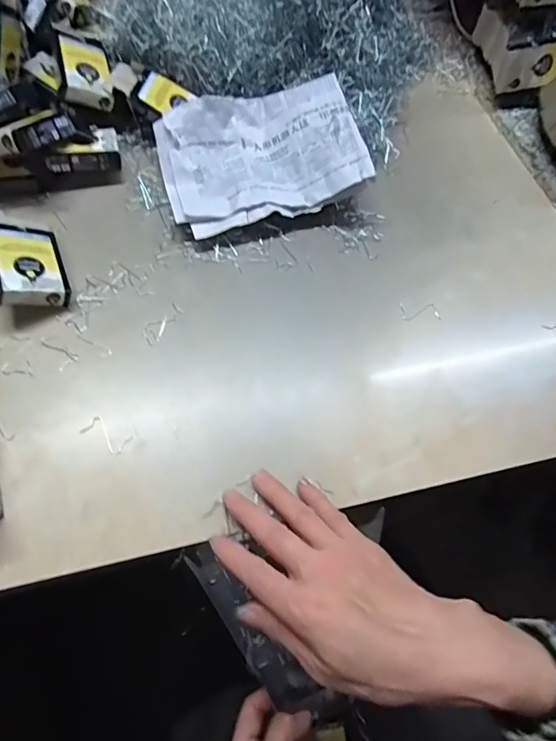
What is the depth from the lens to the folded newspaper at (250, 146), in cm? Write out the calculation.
Edge pixels: (162, 178), (358, 130)
Real size parallel to the image plane ≈ 20.0 cm
Size in pixels = √((358 - 162)² + (178 - 130)²) = 202 px
Focal length ≈ 470 px
Depth = focal length · real size / size in pixels = 470 · 20.0 / 202 = 46.5 cm
